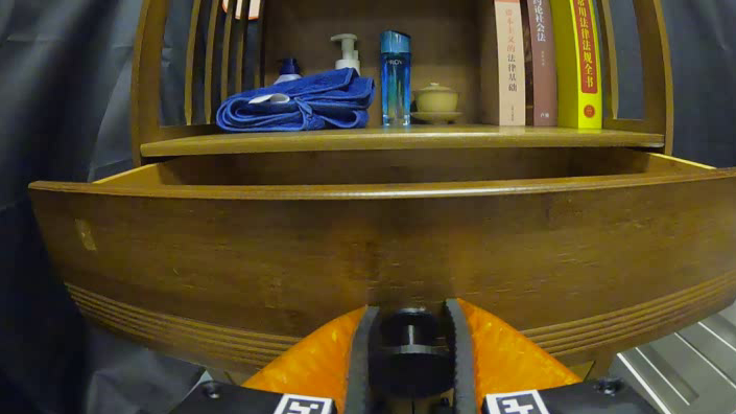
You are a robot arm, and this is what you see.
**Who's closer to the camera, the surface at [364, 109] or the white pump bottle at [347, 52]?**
surface at [364, 109]

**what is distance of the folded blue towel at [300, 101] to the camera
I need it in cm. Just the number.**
36.0

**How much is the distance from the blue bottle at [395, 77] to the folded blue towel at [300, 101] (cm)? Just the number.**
24.3

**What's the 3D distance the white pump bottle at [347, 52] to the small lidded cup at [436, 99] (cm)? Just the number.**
19.4

